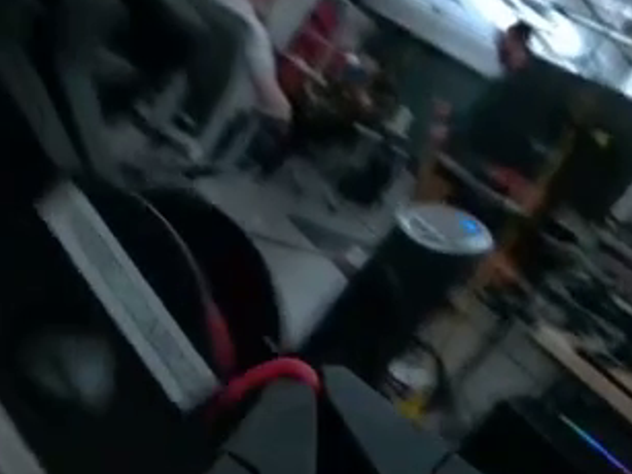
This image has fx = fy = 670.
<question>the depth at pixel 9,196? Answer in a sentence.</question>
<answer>It's about 0.14 meters away.</answer>
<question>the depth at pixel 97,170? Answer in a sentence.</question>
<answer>It's about 0.15 meters away.</answer>
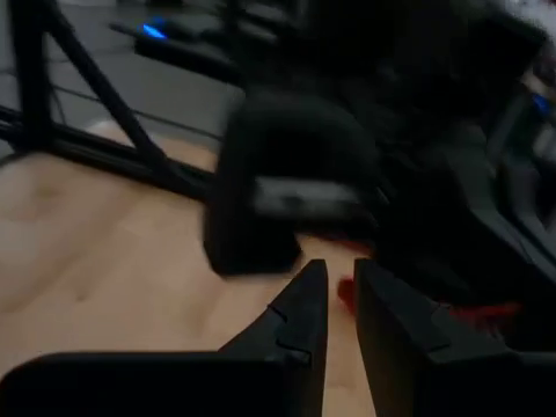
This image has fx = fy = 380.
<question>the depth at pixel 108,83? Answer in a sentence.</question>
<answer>It's about 0.56 meters away.</answer>
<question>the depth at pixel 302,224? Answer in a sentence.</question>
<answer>It's about 0.12 meters away.</answer>
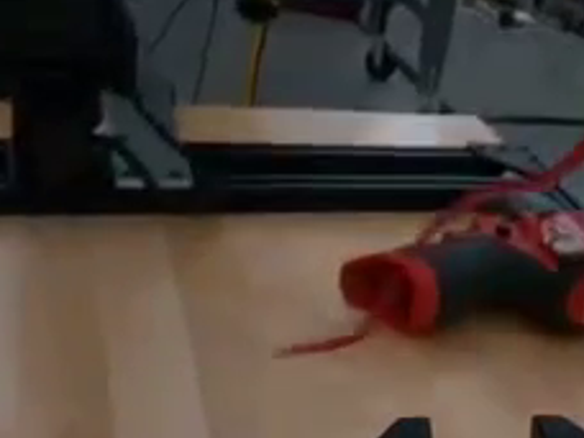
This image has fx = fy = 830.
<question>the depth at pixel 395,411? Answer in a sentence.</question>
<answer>It's about 0.43 meters away.</answer>
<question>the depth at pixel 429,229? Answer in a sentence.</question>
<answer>It's about 0.60 meters away.</answer>
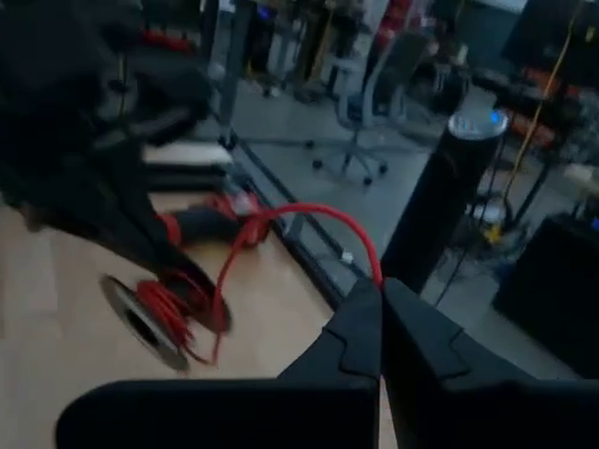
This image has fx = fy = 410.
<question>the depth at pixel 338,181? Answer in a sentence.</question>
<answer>It's about 2.87 meters away.</answer>
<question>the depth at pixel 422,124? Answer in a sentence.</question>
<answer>It's about 4.64 meters away.</answer>
